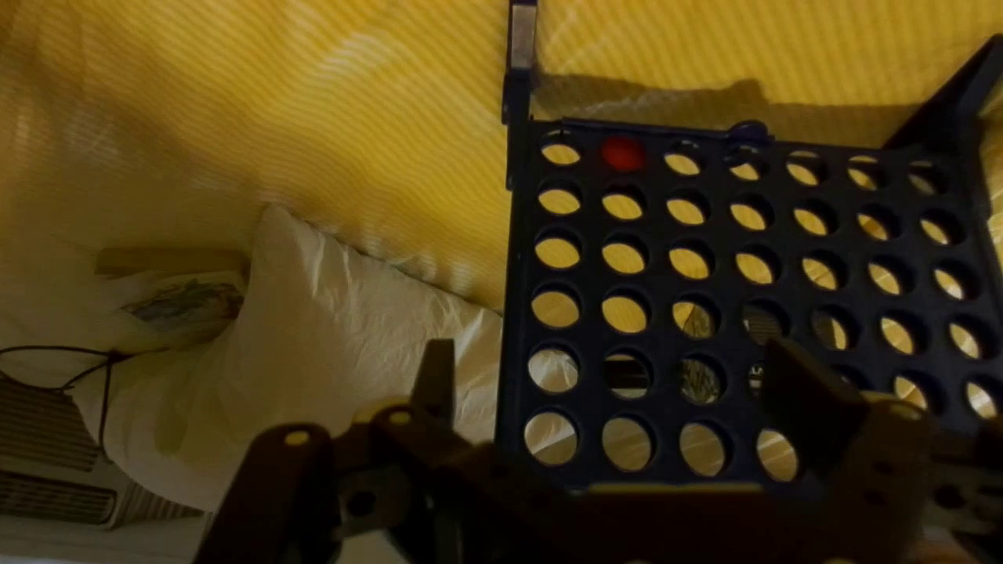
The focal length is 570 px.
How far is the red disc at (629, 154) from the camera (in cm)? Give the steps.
Real span: about 2.5 cm
Opposite edges: (601, 154), (645, 154)
Span in the image = 645 - 601 = 44 px
Distance from the camera = focal length * real span / span in the image = 570 * 2.5 / 44 = 32.4 cm
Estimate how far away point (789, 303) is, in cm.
28.3
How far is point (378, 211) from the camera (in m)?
0.476
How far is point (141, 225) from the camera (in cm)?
50.8
